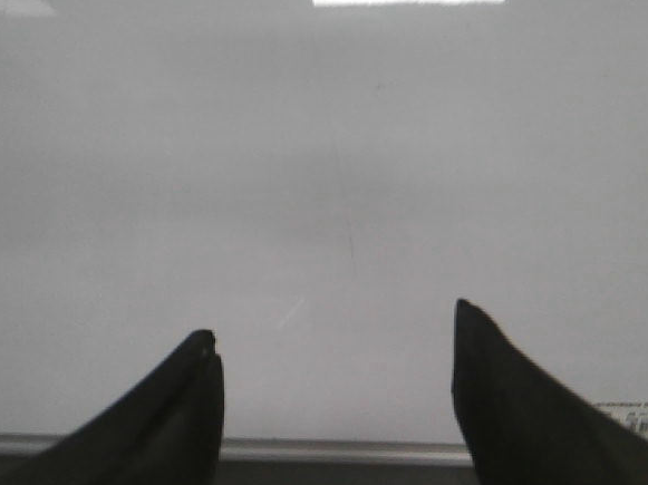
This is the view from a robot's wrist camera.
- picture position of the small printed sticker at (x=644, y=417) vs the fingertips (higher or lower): lower
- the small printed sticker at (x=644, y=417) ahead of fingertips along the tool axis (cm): 20.0
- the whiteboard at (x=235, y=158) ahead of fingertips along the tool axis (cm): 21.0
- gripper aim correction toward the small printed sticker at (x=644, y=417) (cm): 20.3 to the right / 18.3 down
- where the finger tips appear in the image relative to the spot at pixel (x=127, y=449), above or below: above
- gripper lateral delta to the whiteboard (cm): 5.9 to the left
